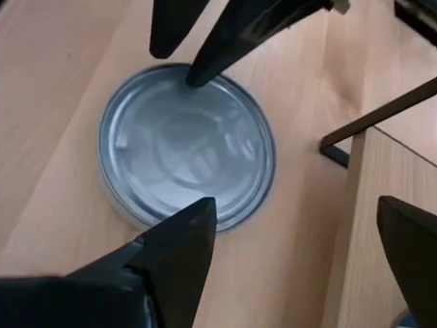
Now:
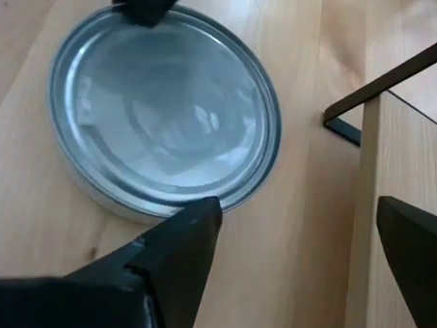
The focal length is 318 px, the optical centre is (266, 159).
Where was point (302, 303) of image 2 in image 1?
[291, 305]
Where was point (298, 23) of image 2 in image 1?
[302, 62]
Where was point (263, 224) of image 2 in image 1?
[262, 236]
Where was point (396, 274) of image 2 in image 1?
on the gripper
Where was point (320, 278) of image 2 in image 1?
[309, 285]
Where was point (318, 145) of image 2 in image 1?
[314, 169]
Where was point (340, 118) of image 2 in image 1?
[335, 145]
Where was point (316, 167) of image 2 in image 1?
[311, 189]
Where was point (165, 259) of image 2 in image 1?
on the gripper
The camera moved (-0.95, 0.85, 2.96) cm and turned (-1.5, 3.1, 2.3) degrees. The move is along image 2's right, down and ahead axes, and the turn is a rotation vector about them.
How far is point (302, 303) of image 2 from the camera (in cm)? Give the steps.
Match in image 1: (291, 305)
Lens distortion: small
Without the rotation = (291, 305) rotated by (1.5, -3.1, -2.3) degrees = (279, 294)
Parallax in x = 279 - 302 = -23 px
Pixels from centre = 279 - 266 = 13 px
Depth = (focal length · move right - pixels from centre · move ahead) / parallax = (318 · (-0.95) - 13 · 2.96) / (-23) = (-302.1 - 38.48) / (-23) = -340.58 / (-23) = 14.8 cm
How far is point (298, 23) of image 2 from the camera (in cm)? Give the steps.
Match in image 1: (302, 62)
Lens distortion: small
Without the rotation = (302, 62) rotated by (1.5, -3.1, -2.3) degrees = (281, 52)
Parallax in y = 52 - 23 = 29 px
Pixels from centre = 52 - 159 = -107 px
Depth = (focal length · move down - pixels from centre · move ahead) / parallax = (318 · 0.85 - (-107) · 2.96) / 29 = (270.3 - (-316.72)) / 29 = 587.02 / 29 = 20.2 cm
